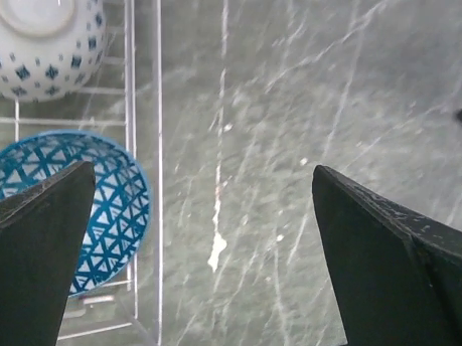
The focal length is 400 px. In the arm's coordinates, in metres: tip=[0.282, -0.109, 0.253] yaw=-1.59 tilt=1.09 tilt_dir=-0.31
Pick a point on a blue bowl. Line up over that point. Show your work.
Blue bowl: pixel (121, 211)
Where the gripper would land: (106, 175)
Gap right in the image ≈ 0.013 m
Gap up in the image ≈ -0.027 m
Image right, in the arm's axes = (cos(yaw), sin(yaw)) = (cos(-1.59), sin(-1.59)) = (-0.019, -1.000)
Image up, in the arm's axes = (-sin(yaw), cos(yaw)) = (1.000, -0.019)
Move = gap right × image right + gap up × image up = 0.013 × (-0.019, -1.000) + (-0.027) × (1.000, -0.019) = (-0.027, -0.012) m
Target = tip + move = (0.282, -0.109) + (-0.027, -0.012) = (0.255, -0.121) m
Distance to move = √((-0.027)² + (-0.012)²) = 0.030 m
Lined up to begin with (within 0.02 m)? 0.030 ≥ 0.02, so no
